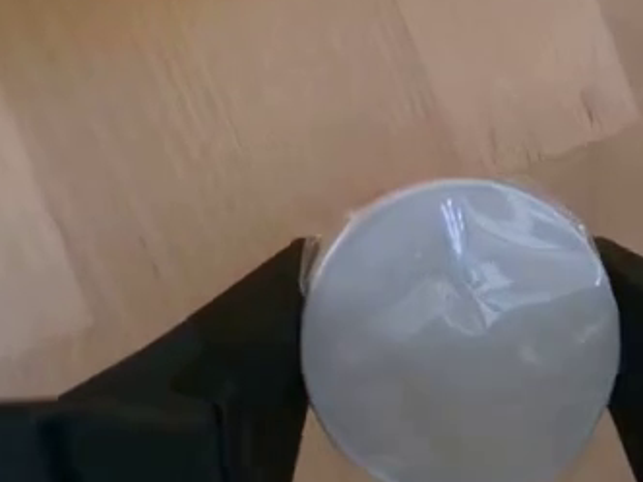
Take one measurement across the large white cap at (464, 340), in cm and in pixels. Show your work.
Actual span ~ 4.2 cm
Edge pixels: (303, 340), (618, 340)
Span in pixels = 618 - 303 = 315 px
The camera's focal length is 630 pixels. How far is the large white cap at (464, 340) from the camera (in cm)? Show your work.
Distance = focal length * actual span / span in pixels = 630 * 4.2 / 315 = 8.4 cm
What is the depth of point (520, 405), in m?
0.081
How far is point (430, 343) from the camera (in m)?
0.080
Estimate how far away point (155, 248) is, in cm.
14.7
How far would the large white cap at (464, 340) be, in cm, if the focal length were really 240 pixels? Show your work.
Distance = focal length * actual span / span in pixels = 240 * 4.2 / 315 = 3.2 cm
